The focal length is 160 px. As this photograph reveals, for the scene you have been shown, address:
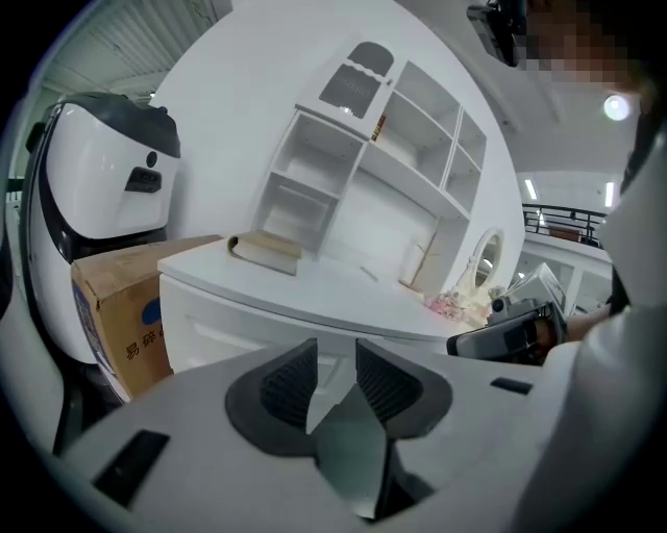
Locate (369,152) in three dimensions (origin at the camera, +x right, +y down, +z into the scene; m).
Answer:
(0.139, -0.465, 0.557)

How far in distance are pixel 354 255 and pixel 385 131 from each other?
725mm

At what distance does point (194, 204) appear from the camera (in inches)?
23.43

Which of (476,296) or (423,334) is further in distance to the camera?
(476,296)

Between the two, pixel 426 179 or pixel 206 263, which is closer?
pixel 206 263

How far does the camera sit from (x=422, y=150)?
74.6cm

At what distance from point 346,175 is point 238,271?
0.519 m

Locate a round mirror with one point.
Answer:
(486, 264)

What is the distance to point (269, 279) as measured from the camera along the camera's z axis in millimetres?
276

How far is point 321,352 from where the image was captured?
0.806 ft

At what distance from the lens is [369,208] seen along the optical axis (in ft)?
2.664

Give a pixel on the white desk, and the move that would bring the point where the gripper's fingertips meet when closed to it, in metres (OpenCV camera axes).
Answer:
(335, 292), offset (-0.009, 0.008, 0.244)

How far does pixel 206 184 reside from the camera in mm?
589

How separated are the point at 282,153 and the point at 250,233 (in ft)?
1.107

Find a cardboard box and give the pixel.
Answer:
[114, 303]

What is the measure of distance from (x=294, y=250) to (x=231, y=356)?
265mm

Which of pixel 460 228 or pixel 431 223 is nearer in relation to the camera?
pixel 460 228

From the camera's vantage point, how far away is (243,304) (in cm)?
20.1

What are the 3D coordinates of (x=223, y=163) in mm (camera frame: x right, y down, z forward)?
(-538, -489, 583)

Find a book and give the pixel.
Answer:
(265, 250)

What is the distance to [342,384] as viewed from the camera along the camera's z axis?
0.928 ft

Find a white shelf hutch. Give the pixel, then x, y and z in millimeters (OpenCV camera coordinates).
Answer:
(386, 156), at (203, -437, 540)
